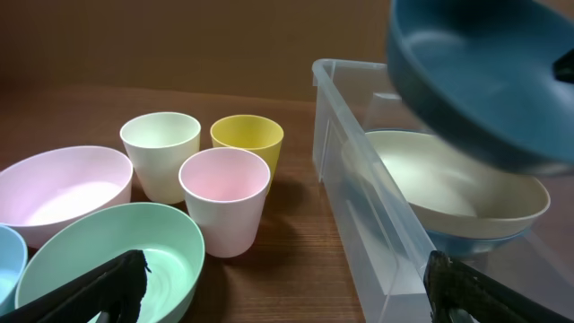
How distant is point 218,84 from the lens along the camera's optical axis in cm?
57.9

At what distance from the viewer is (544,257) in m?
0.311

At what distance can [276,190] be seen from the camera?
0.362 m

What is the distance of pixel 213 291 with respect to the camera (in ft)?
0.807

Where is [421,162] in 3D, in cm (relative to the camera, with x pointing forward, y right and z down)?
(38.5, 17.7, 0.1)

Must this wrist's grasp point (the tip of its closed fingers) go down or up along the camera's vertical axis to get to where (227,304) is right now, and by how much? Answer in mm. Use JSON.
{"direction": "down", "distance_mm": 83}

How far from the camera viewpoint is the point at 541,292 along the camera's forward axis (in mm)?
275

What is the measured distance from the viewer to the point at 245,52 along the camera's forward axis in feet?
1.793

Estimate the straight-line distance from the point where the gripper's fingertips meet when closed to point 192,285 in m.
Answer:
0.131

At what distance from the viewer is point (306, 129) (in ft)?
1.649

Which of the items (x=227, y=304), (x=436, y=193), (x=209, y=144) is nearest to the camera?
(x=227, y=304)

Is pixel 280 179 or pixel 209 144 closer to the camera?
pixel 280 179

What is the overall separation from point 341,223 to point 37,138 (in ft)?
1.405

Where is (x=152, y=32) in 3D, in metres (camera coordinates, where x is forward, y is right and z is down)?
(0.521, -0.244, -0.233)

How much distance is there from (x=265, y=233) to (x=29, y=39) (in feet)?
1.883

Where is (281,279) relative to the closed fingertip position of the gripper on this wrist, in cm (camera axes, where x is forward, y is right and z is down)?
(16.5, -0.5, 7.2)

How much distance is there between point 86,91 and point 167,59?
6.37 inches

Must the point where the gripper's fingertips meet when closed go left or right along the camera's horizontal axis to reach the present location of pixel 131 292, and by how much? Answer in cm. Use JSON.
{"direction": "left", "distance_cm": 4.6}

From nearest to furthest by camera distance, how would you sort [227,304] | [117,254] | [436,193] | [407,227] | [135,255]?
1. [135,255]
2. [407,227]
3. [227,304]
4. [117,254]
5. [436,193]

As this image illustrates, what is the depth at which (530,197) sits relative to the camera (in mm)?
288

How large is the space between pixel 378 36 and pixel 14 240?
0.576m

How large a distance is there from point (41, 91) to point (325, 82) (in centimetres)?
53.2

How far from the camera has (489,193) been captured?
0.331 m

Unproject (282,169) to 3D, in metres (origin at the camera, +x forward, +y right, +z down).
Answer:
(0.401, -0.007, 0.010)

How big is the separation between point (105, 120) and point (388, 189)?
0.462m

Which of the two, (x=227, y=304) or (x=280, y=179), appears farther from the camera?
(x=280, y=179)

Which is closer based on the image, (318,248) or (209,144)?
(318,248)
